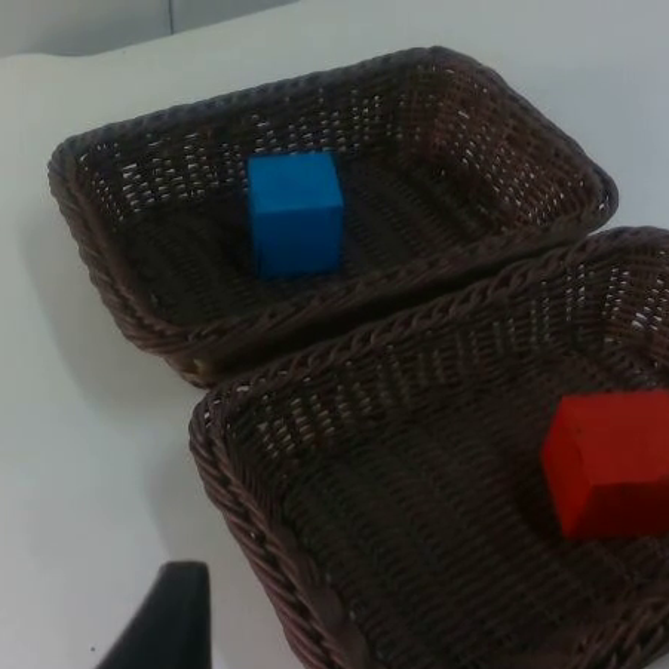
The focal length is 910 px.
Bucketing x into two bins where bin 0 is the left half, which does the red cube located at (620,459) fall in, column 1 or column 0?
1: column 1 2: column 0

1

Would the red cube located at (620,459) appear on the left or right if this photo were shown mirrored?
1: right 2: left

2

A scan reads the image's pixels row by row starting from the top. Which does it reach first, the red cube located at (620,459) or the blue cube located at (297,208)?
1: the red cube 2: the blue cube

2

